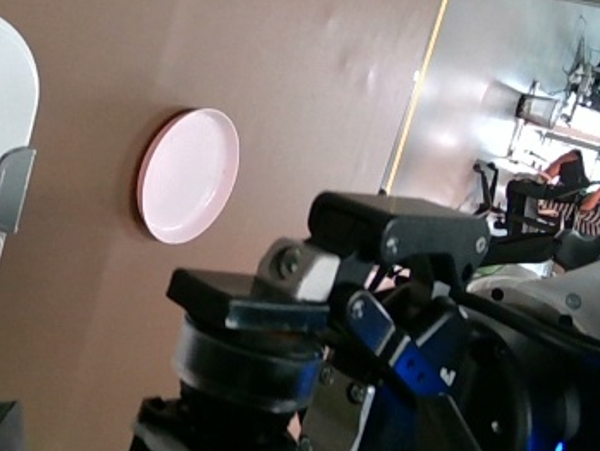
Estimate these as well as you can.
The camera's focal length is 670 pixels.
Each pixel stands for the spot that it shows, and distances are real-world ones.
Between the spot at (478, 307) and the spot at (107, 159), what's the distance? 60.1 cm
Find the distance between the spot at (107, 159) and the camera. 74.7 cm
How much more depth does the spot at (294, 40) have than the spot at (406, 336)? 77.7 cm
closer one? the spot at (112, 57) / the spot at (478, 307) The spot at (478, 307)
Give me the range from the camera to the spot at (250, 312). 16.9 cm
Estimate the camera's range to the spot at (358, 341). 19.7 cm
